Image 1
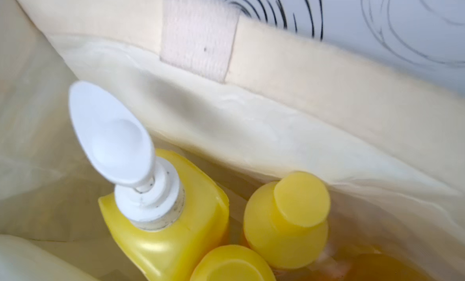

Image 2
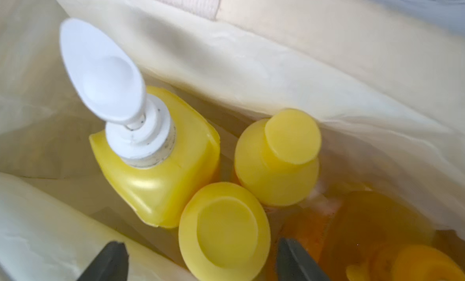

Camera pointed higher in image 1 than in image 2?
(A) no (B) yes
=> (B)
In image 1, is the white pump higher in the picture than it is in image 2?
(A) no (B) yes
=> (A)
